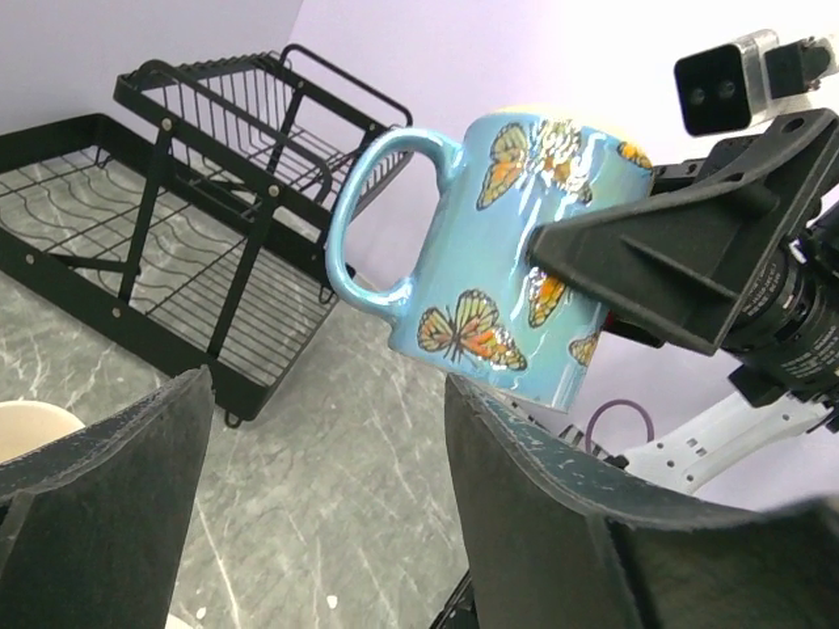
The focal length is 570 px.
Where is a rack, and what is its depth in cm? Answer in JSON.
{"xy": [43, 199], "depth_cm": 66.0}
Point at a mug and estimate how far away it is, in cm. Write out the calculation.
Location: (488, 320)
Edge pixels: (433, 365), (526, 110)
Span in the image = √((526 − 433)² + (365 − 110)²) = 271 px
Actual span ≈ 10.8 cm
Depth = focal length × actual span / span in the image = 570 × 10.8 / 271 = 22.7 cm
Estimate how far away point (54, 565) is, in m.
0.070
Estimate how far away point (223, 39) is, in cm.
81.4
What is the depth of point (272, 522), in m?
0.485
